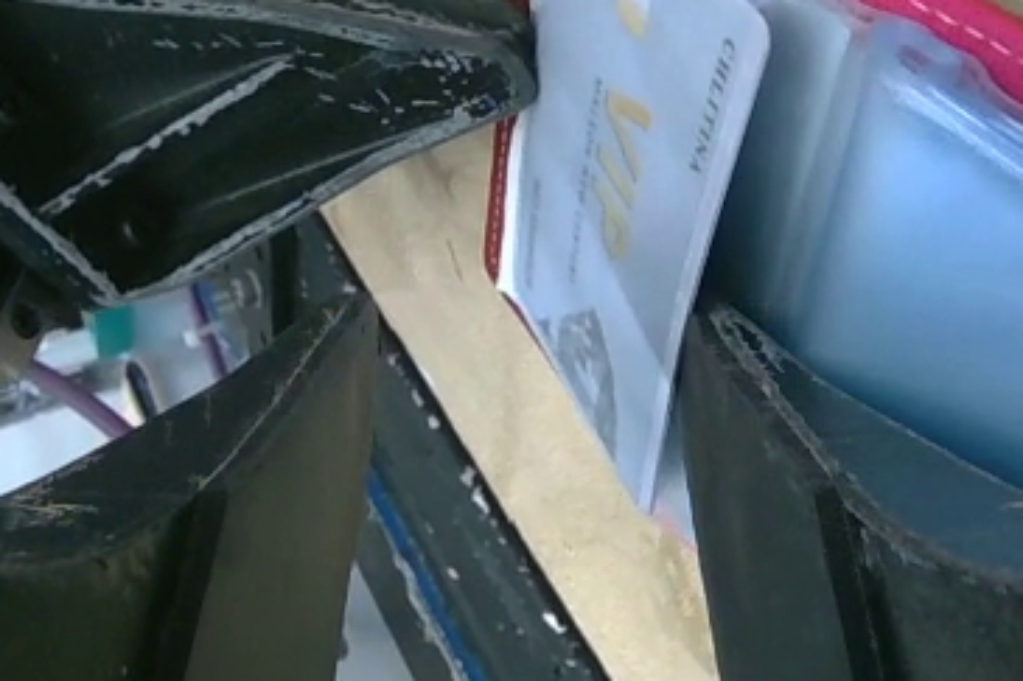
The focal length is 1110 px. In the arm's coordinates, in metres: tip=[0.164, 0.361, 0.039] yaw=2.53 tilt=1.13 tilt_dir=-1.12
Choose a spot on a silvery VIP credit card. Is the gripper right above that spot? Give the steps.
Silvery VIP credit card: pixel (654, 35)
Where the gripper would land: (616, 290)
Offset right in the image ≈ 0.006 m
Offset up in the image ≈ 0.038 m
Image right, in the arm's axes = (cos(yaw), sin(yaw)) = (cos(2.53), sin(2.53)) = (-0.819, 0.574)
Image up, in the arm's axes = (-sin(yaw), cos(yaw)) = (-0.574, -0.819)
Move = offset right × image right + offset up × image up = 0.006 × (-0.819, 0.574) + 0.038 × (-0.574, -0.819) = (-0.027, -0.028) m
New position = tip + move = (0.164, 0.361) + (-0.027, -0.028) = (0.137, 0.333) m
Distance to move = √((-0.027)² + (-0.028)²) = 0.039 m
Lined up (within 0.02 m)? 0.039 ≥ 0.02, so no
